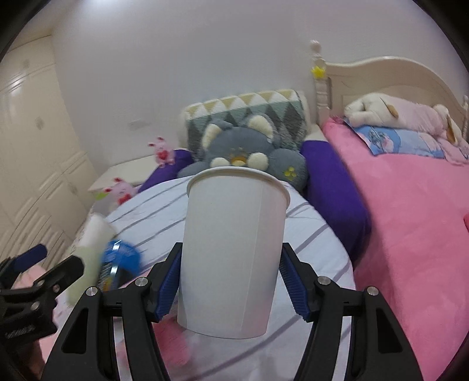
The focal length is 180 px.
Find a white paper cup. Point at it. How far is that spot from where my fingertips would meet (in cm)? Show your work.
Where the fingertips would meet: pixel (232, 250), depth ≈ 12.9 cm
White paper cup: pixel (236, 208), depth ≈ 9.0 cm
Ahead = object depth − fingertip depth = 9.0 − 12.9 = -3.9 cm
Right of the fingertips ≈ 0.2 cm
Down from the fingertips ≈ -3.3 cm
Straight-line distance = √(ahead² + right² + down²) = √((-3.9)² + 0.2² + (-3.3)²) = 5.1 cm
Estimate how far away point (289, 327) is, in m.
0.154
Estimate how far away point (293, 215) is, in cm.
27.7
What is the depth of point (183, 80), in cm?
91.2
